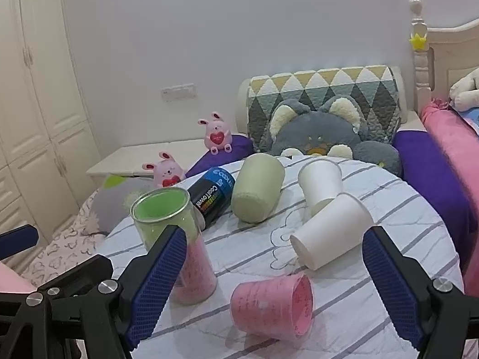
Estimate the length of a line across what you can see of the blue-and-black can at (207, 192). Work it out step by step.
Physical size ≈ 6.4 cm
Endpoints: (196, 181), (223, 209)
Size in the image = √((223 − 196)² + (209 − 181)²) = 39 px
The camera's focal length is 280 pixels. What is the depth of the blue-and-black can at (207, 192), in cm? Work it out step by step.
Depth = focal length × physical size / size in the image = 280 × 6.4 / 39 = 45.9 cm
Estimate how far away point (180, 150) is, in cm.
149.9
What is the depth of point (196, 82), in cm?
143.7
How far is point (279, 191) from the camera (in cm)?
49.6
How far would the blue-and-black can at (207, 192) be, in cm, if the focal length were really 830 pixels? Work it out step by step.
Depth = focal length × physical size / size in the image = 830 × 6.4 / 39 = 136.2 cm
